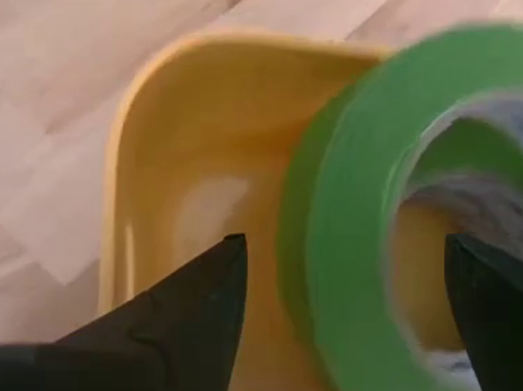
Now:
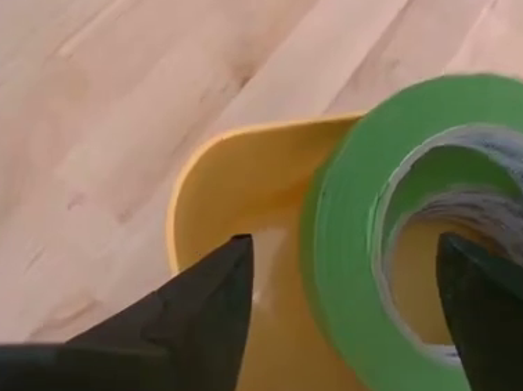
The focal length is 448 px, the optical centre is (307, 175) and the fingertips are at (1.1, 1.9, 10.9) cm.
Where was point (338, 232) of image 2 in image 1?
[341, 189]
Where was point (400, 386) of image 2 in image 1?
out of view
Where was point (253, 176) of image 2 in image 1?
[231, 105]
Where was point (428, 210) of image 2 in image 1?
[421, 194]
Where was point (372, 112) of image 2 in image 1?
[402, 51]
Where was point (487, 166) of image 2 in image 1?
[507, 153]
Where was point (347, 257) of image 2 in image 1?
[348, 224]
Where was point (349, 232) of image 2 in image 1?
[355, 193]
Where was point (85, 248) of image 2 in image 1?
out of view
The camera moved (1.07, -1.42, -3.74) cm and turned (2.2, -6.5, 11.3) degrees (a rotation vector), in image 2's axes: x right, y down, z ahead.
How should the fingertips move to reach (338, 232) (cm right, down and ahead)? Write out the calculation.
Match in image 1: (341, 189)
Lens distortion: small
Corrected for the turn = (341, 189) rotated by (-2.2, 6.5, -11.3) degrees = (396, 194)
Shift in x = 396 − 338 = 58 px
Pixels from centre = 396 − 307 = 89 px
Depth = (focal length × move right − pixels from centre × move ahead) ÷ shift = (448 × 1.07 − 89 × (-3.74)) ÷ 58 = (479.36 − (-332.86)) ÷ 58 = 812.22 ÷ 58 = 14.0 cm
Right of the camera = (x − centre x) × depth ÷ focal length = (338 − 307) × 14.0 ÷ 448 = 1.0 cm
Down from the camera = (y − centre y) × depth ÷ focal length = (232 − 175) × 14.0 ÷ 448 = 1.8 cm
From the fingertips = (right, down, depth) − fingertips = (1.0, 1.8, 14.0) − (1.1, 1.9, 10.9) = (-0.1, -0.1, 3.1) cm
Between the fingers? no
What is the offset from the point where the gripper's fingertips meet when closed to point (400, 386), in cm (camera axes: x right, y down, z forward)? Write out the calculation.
Match in image 1: out of view, so can't triangulate
Estimated depth ≈ 14.2 cm
Right of the camera = (x − centre x) × depth ÷ focal length = (400 − 307) × 14.2 ÷ 448 = 2.9 cm
Down from the camera = (y − centre y) × depth ÷ focal length = (386 − 175) × 14.2 ÷ 448 = 6.7 cm
From the fingertips = (right, down, depth) − fingertips = (2.9, 6.7, 14.2) − (1.1, 1.9, 10.9) = (1.8, 4.8, 3.3) cm
Between the fingers? no
